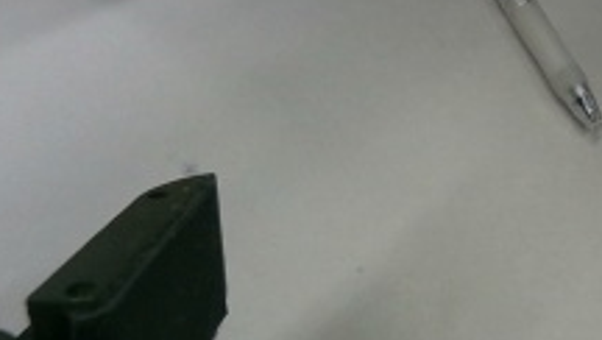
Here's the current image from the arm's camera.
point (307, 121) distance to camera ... 0.19 m.
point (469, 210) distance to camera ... 0.17 m.
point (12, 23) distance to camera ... 0.20 m.
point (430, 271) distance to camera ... 0.16 m.
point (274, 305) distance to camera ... 0.15 m.
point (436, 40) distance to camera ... 0.21 m.
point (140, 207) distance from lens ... 0.09 m.
